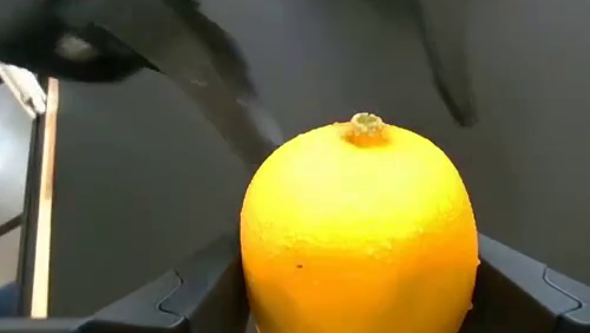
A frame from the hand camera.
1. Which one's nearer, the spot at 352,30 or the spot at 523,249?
the spot at 523,249
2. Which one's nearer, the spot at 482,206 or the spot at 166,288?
the spot at 166,288
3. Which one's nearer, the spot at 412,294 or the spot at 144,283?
the spot at 412,294
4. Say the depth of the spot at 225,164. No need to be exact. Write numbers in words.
thirty-one centimetres
